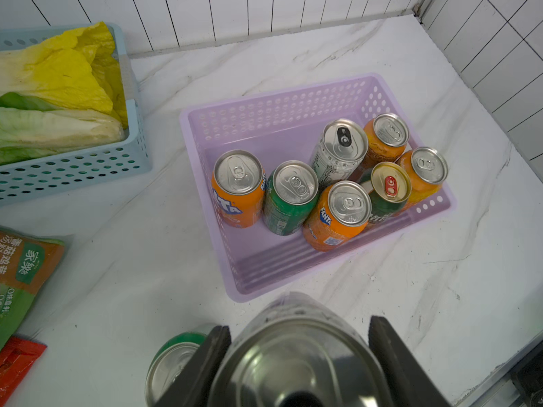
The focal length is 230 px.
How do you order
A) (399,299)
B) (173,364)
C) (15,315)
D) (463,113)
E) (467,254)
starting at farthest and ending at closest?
(463,113) > (467,254) > (399,299) > (15,315) > (173,364)

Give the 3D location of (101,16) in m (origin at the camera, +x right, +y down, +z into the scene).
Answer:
(-0.271, -0.281, 0.387)

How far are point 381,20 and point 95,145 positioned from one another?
0.676 m

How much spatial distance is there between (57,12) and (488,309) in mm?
806

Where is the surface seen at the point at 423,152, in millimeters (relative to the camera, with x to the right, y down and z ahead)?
(206, -64, 296)

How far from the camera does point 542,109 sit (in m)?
0.445

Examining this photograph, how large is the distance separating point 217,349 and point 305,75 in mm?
502

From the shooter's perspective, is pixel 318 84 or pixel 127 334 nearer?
pixel 127 334

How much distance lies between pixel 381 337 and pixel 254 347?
0.131 feet

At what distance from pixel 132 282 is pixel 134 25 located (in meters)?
0.394

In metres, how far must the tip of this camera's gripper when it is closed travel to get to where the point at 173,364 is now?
0.152

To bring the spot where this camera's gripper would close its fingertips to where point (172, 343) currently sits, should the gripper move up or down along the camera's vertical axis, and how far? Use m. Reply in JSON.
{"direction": "down", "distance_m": 0.063}

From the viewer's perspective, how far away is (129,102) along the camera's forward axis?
311 millimetres

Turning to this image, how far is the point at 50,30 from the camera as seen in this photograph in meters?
0.341

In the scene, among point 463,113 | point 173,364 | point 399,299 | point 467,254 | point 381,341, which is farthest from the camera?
point 463,113

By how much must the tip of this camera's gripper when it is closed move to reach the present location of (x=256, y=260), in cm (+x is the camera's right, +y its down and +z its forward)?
(-2.6, 2.8, 24.3)

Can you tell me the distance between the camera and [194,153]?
0.980ft

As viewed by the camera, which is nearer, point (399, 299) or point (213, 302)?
point (213, 302)

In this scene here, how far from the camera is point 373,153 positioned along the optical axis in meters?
0.312

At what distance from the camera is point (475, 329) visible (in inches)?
13.28

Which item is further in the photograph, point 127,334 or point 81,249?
point 81,249

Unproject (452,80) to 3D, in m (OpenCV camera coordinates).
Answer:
(0.439, -0.279, 0.526)

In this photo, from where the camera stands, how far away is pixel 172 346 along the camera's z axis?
0.201 metres

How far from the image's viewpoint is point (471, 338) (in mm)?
333

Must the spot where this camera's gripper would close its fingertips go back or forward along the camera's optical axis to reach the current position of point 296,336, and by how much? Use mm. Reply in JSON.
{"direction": "back", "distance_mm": 27}

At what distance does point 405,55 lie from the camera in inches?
20.99

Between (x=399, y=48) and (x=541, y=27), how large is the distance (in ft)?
0.821
